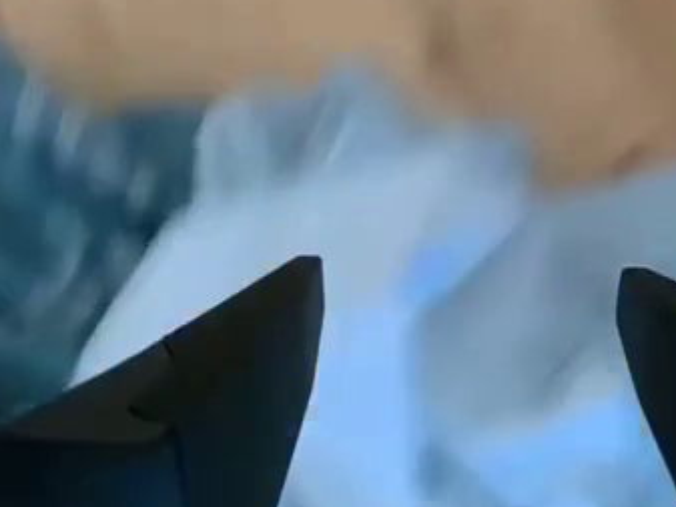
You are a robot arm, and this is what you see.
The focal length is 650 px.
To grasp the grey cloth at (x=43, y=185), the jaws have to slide left.
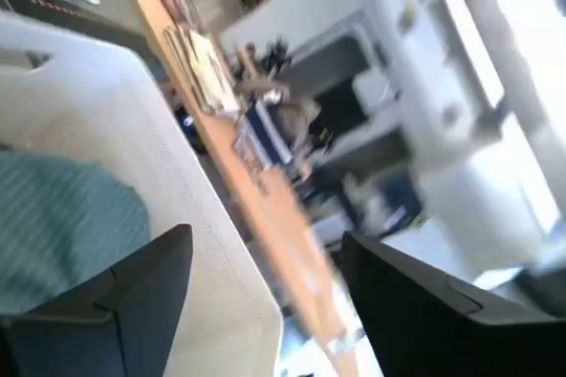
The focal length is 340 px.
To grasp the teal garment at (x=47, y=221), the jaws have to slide left.
